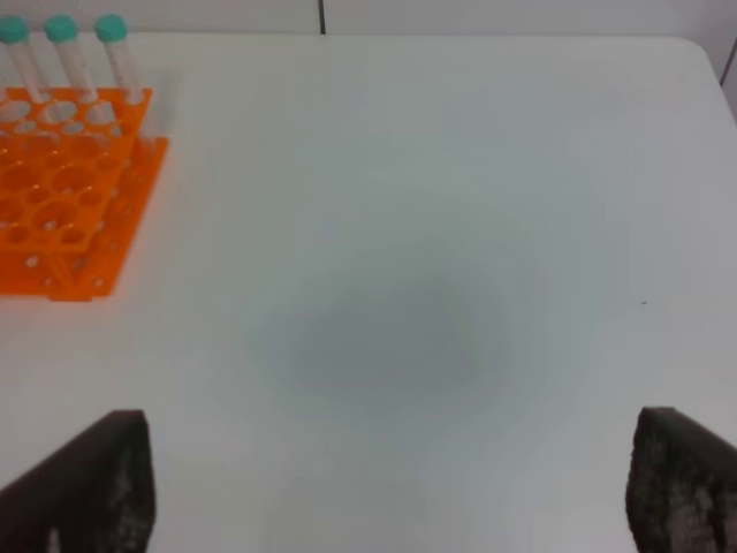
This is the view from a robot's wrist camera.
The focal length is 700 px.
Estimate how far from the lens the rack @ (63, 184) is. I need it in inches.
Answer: 19.3 inches
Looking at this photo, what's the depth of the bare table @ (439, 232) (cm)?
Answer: 51.7 centimeters
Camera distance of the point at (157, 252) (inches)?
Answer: 19.9 inches
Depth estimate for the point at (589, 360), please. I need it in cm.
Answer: 44.2 centimeters
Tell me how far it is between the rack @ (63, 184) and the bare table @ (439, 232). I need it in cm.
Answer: 26.6 centimeters
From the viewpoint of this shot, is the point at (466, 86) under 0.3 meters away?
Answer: No
